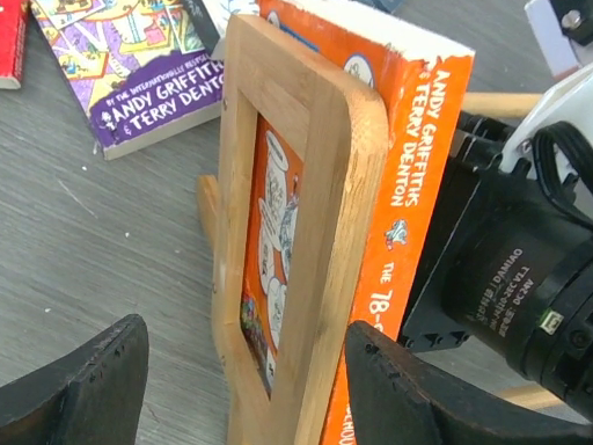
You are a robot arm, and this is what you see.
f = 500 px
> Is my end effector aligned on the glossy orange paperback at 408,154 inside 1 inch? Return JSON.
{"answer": false}
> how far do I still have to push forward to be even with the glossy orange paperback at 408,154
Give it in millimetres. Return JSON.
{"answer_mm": 34}
